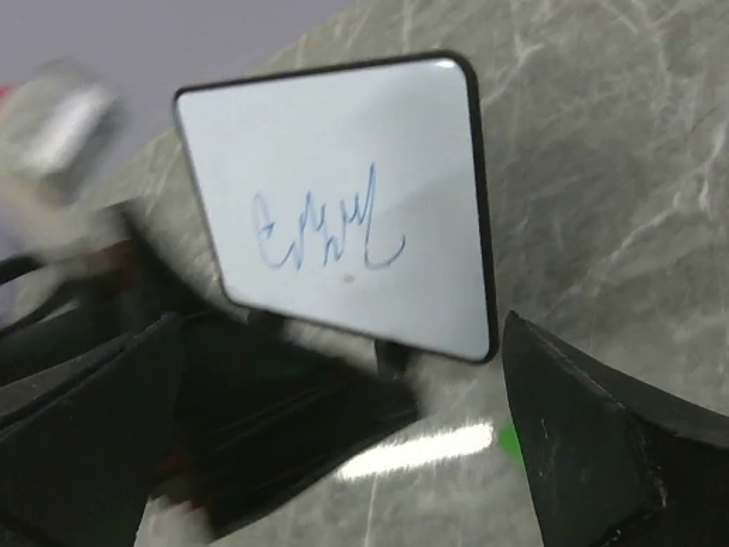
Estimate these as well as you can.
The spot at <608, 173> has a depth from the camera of 407 mm.
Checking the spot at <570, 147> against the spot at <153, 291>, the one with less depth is the spot at <153, 291>.
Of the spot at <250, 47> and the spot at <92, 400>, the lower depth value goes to the spot at <92, 400>.
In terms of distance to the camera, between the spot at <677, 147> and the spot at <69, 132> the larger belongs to the spot at <677, 147>.
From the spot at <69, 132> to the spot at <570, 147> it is 356 mm.
